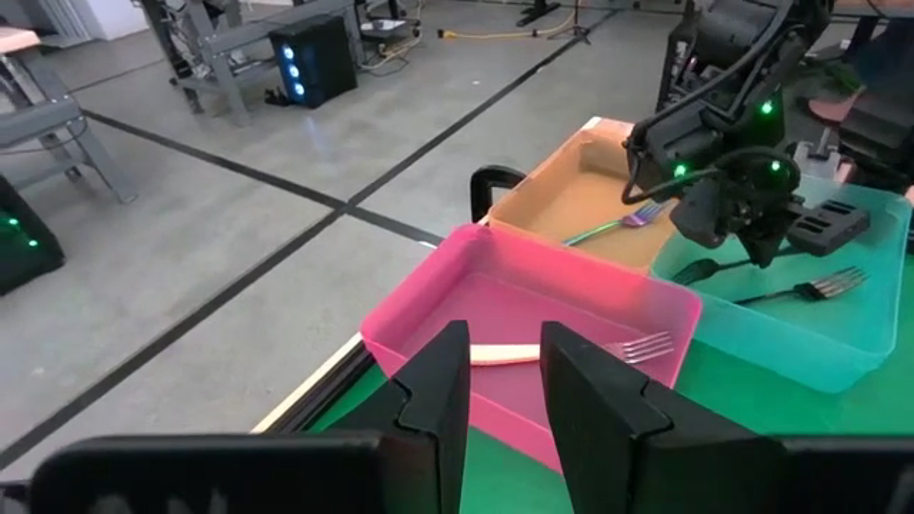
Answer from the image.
You're trying to reach the pink bin at <506, 283>. Move left or right? Answer: Right
How far is the tan-handled fork at <651, 347> from the end of the gripper fingers, in inches? Answer: Around 14.7 inches
if the hand moves 40 inches straight ahead, does it still fall short of the pink bin at <506, 283> Answer: No
